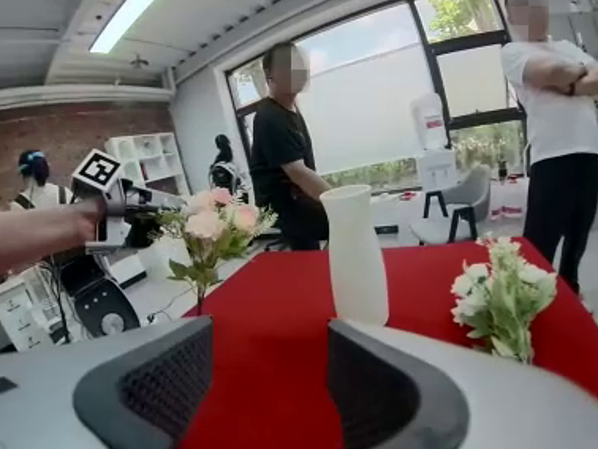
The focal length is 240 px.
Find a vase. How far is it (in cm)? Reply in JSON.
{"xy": [351, 253], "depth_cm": 33.9}
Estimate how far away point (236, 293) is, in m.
0.62
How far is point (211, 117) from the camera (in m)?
3.38
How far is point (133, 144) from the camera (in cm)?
294.6
